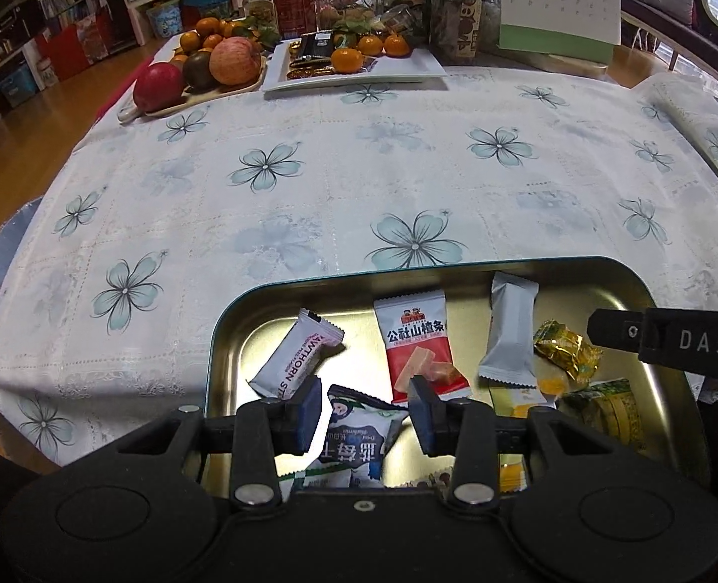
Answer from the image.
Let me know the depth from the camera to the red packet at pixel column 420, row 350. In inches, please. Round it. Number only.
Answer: 9
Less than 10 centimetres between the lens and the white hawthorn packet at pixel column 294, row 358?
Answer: Nope
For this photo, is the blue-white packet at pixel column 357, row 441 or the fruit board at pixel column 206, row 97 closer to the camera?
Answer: blue-white packet
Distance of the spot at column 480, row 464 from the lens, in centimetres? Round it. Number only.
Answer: 7
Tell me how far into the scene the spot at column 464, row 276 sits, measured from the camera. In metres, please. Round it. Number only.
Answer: 0.24
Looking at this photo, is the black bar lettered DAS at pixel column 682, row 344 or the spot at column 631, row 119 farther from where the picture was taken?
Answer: spot at column 631, row 119
